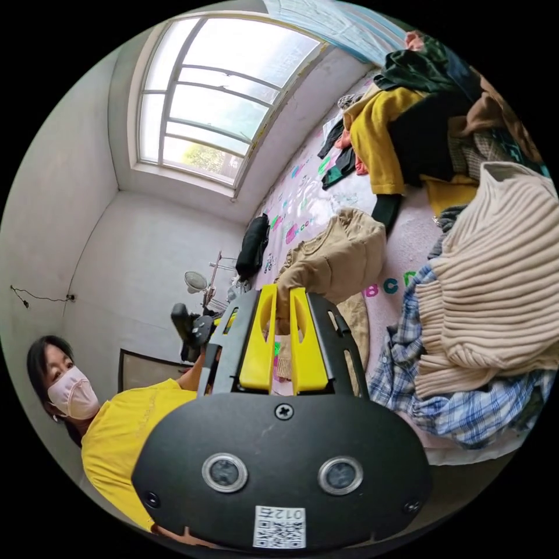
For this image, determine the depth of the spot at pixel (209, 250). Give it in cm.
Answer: I'd estimate 292 centimeters.
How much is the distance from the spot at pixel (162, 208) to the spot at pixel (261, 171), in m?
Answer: Just about 2.10 meters.
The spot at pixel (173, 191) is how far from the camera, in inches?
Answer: The camera is 97 inches from the spot at pixel (173, 191).
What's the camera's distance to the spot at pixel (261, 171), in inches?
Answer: Depth: 87 inches.
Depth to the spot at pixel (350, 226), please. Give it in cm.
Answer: 67 centimeters.
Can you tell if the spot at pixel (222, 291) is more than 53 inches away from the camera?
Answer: yes
